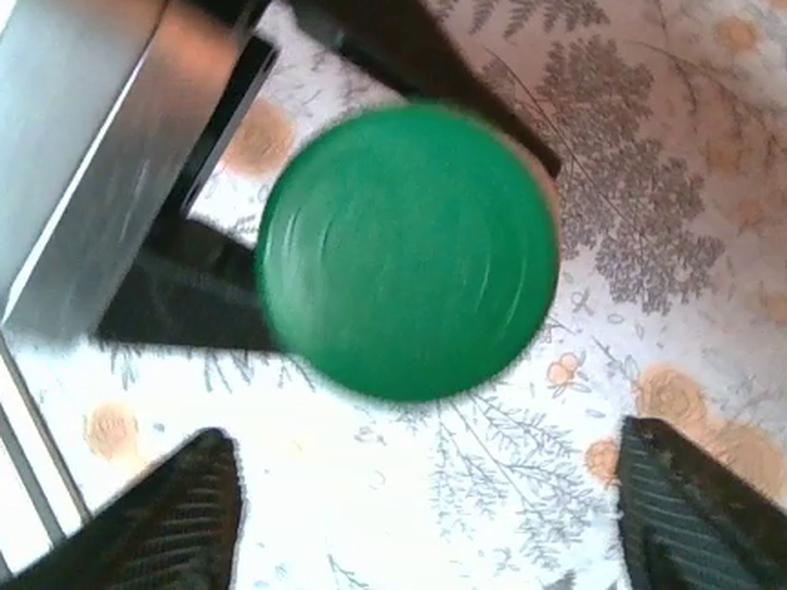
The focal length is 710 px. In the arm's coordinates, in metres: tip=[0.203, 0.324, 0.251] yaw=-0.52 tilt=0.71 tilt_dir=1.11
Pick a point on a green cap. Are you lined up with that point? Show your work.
Green cap: pixel (409, 252)
Where the gripper would land, going straight down: (455, 414)
Error right in the picture: about -0.001 m
Error up in the picture: about 0.025 m
Picture right, in the arm's axes = (cos(yaw), sin(yaw)) = (cos(-0.52), sin(-0.52)) = (0.868, -0.497)
Picture up, in the arm's axes = (-sin(yaw), cos(yaw)) = (0.497, 0.868)
Move = error right * picture right + error up * picture up = -0.001 * (0.868, -0.497) + 0.025 * (0.497, 0.868) = (0.012, 0.022) m
New position = tip + move = (0.203, 0.324) + (0.012, 0.022) = (0.215, 0.346) m
Distance to move = sqrt(0.012^2 + 0.022^2) = 0.025 m
Lined up (within 0.02 m)? 0.025 >= 0.02, so no
